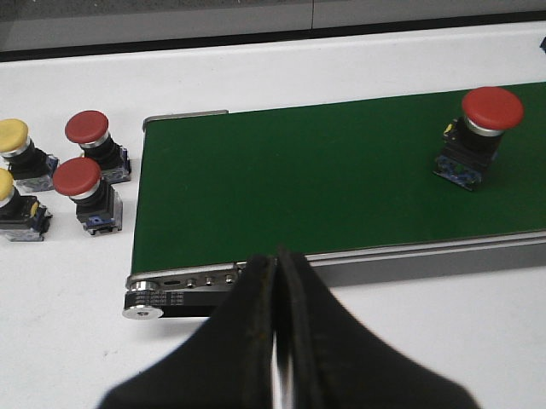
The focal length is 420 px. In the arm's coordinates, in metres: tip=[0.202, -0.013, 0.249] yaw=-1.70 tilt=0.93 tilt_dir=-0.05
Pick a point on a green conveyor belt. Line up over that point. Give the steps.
Green conveyor belt: at (334, 176)
Where the gripper would land: (293, 404)
Offset right in the image ≈ 0.038 m
Offset up in the image ≈ 0.160 m
Image right, in the arm's axes = (cos(yaw), sin(yaw)) = (cos(-1.70), sin(-1.70)) = (-0.129, -0.992)
Image up, in the arm's axes = (-sin(yaw), cos(yaw)) = (0.992, -0.129)
Move = offset right × image right + offset up × image up = 0.038 × (-0.129, -0.992) + 0.160 × (0.992, -0.129) = (0.154, -0.058) m
Goal = tip + move = (0.202, -0.013) + (0.154, -0.058) = (0.356, -0.071) m
Length of the move = √(0.154² + (-0.058)²) = 0.165 m
Lined up before the move (within 0.02 m)? 0.165 ≥ 0.02, so no
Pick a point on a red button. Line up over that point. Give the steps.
Red button: at (491, 106)
Where the gripper would land: (293, 404)
Offset right in the image ≈ 0.143 m
Offset up in the image ≈ 0.174 m
Image right, in the arm's axes = (cos(yaw), sin(yaw)) = (cos(-1.70), sin(-1.70)) = (-0.129, -0.992)
Image up, in the arm's axes = (-sin(yaw), cos(yaw)) = (0.992, -0.129)
Move = offset right × image right + offset up × image up = 0.143 × (-0.129, -0.992) + 0.174 × (0.992, -0.129) = (0.154, -0.164) m
Goal = tip + move = (0.202, -0.013) + (0.154, -0.164) = (0.356, -0.177) m
Length of the move = √(0.154² + (-0.164)²) = 0.225 m
Lined up before the move (within 0.02 m)? 0.225 ≥ 0.02, so no
